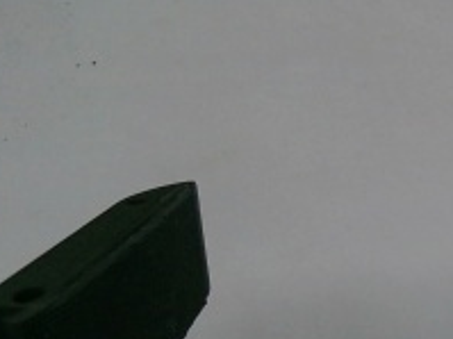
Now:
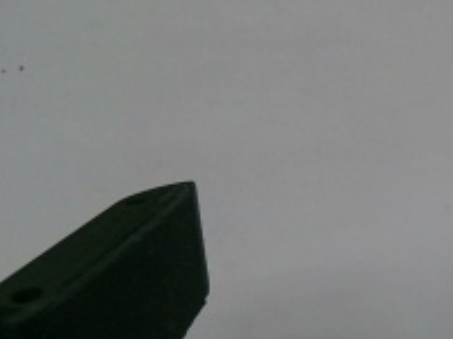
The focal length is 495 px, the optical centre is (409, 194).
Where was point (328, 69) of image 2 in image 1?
[384, 65]
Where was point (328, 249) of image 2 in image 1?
[390, 241]
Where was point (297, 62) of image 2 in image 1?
[353, 59]
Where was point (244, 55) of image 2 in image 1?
[302, 52]
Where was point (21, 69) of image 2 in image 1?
[93, 64]
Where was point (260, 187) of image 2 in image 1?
[321, 179]
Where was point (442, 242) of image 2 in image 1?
out of view
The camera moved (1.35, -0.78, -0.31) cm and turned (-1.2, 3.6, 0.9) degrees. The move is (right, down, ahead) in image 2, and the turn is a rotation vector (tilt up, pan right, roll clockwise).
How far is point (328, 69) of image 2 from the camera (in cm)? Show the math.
Same point in image 1: (384, 65)
Lens distortion: small
Corrected for the turn = (384, 65) rotated by (1.2, -3.6, -0.9) degrees = (350, 54)
Shift in x = 350 - 328 = 22 px
Pixels from centre = 350 - 409 = -59 px
Depth = (focal length · move right - pixels from centre · move ahead) / shift = (495 · 1.35 - (-59) · (-0.31)) / 22 = (668.25 - 18.29) / 22 = 649.96 / 22 = 29.5 cm
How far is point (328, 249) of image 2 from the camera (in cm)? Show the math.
Same point in image 1: (390, 241)
Lens distortion: small
Corrected for the turn = (390, 241) rotated by (1.2, -3.6, -0.9) degrees = (359, 231)
Shift in x = 359 - 328 = 31 px
Pixels from centre = 359 - 409 = -50 px
Depth = (focal length · move right - pixels from centre · move ahead) / shift = (495 · 1.35 - (-50) · (-0.31)) / 31 = (668.25 - 15.5) / 31 = 652.75 / 31 = 21.1 cm
